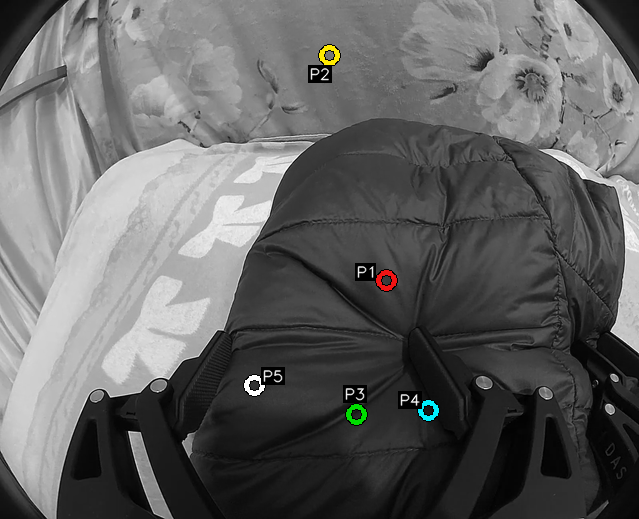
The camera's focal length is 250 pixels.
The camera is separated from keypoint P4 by 0.077 m.
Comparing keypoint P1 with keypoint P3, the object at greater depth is keypoint P1.
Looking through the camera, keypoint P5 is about 0.088 m away.
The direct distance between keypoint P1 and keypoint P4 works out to 0.060 m.
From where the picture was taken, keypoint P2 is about 0.274 m away.
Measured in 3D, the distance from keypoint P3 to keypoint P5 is 0.041 m.
